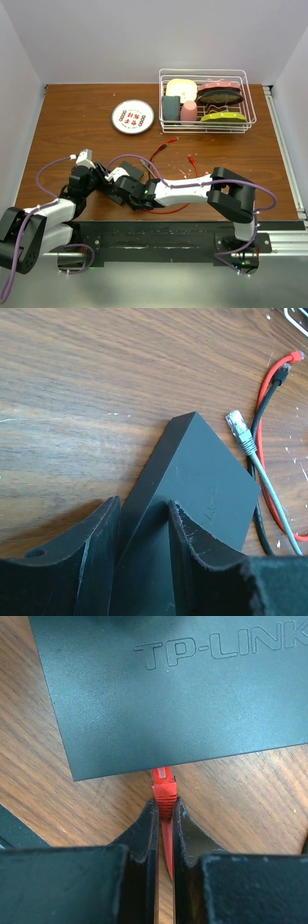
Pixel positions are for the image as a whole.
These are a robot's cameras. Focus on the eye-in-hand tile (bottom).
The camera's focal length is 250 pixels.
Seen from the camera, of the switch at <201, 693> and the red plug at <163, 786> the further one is the red plug.
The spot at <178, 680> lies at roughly 10.9 centimetres from the camera.
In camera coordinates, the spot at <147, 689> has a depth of 11.1 centimetres.
